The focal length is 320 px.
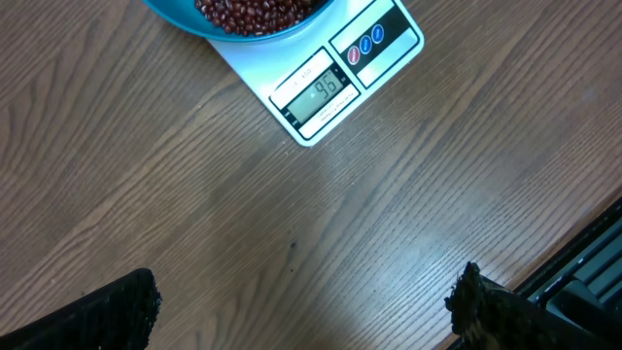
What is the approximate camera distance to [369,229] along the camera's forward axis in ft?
1.06

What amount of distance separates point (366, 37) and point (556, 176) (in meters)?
0.24

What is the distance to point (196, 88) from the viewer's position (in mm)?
301

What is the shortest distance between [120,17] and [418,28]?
0.28 meters

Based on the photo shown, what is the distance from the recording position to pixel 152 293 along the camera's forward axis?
9.4 centimetres

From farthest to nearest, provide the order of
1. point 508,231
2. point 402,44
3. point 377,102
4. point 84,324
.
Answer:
point 508,231
point 377,102
point 402,44
point 84,324

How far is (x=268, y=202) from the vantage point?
1.038ft

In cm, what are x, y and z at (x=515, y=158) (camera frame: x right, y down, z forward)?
(20.8, -1.7, 32.1)

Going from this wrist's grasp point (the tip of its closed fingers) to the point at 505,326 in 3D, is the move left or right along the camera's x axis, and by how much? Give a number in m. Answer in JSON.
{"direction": "right", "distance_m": 0.048}

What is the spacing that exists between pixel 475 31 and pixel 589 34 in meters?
0.12

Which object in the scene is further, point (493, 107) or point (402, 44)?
point (493, 107)

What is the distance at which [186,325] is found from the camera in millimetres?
329

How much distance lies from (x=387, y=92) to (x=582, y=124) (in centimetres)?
20.6

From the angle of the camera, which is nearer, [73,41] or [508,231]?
[73,41]

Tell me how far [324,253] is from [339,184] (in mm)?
73

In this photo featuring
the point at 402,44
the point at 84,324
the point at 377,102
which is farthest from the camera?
the point at 377,102

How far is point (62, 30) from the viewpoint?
290 mm

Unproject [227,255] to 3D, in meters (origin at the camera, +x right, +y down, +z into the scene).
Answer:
(-0.086, 0.081, 0.321)

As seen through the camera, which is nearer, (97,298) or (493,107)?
(97,298)

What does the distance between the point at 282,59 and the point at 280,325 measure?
267 mm

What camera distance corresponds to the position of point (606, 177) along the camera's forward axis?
327mm

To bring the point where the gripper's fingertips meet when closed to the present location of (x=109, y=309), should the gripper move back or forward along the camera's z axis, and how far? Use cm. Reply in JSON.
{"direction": "back", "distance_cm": 2.1}

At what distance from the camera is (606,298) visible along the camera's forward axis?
1.096 ft

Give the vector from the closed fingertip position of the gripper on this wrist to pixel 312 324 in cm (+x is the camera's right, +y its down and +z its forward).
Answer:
(0.1, 12.4, 23.9)

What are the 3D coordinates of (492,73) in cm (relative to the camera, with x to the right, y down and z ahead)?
(17.8, -10.1, 30.9)

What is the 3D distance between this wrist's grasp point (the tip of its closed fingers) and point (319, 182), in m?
0.22

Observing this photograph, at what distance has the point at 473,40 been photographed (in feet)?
1.00
